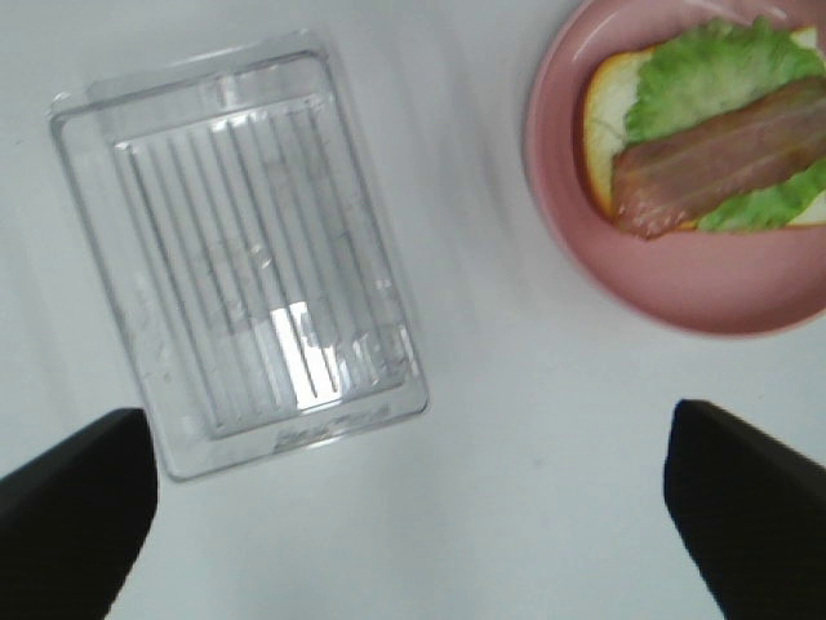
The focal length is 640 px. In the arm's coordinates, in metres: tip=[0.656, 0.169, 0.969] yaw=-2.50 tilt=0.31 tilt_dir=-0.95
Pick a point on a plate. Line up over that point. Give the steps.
Plate: at (758, 283)
Going straight down, the gripper lands at: (398, 317)
Error right in the image ~ 0.202 m
Error up in the image ~ 0.023 m
Image right, in the arm's axes = (cos(yaw), sin(yaw)) = (cos(-2.50), sin(-2.50)) = (-0.801, -0.598)
Image up, in the arm's axes = (-sin(yaw), cos(yaw)) = (0.598, -0.801)
Move = error right * image right + error up * image up = 0.202 * (-0.801, -0.598) + 0.023 * (0.598, -0.801) = (-0.148, -0.139) m
New position = tip + move = (0.656, 0.169) + (-0.148, -0.139) = (0.508, 0.030) m
Distance to move = sqrt((-0.148)**2 + (-0.139)**2) = 0.203 m
Lined up already (within 0.02 m)? 0.203 >= 0.02, so no
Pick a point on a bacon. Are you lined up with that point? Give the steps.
Bacon: at (673, 180)
Going straight down, the gripper lands at: (398, 317)
Error right in the image ~ 0.140 m
Error up in the image ~ 0.076 m
Image right, in the arm's axes = (cos(yaw), sin(yaw)) = (cos(-2.50), sin(-2.50)) = (-0.801, -0.598)
Image up, in the arm's axes = (-sin(yaw), cos(yaw)) = (0.598, -0.801)
Move = error right * image right + error up * image up = 0.140 * (-0.801, -0.598) + 0.076 * (0.598, -0.801) = (-0.067, -0.145) m
New position = tip + move = (0.656, 0.169) + (-0.067, -0.145) = (0.589, 0.024) m
Distance to move = sqrt((-0.067)**2 + (-0.145)**2) = 0.160 m
Lined up (within 0.02 m)? 0.160 >= 0.02, so no
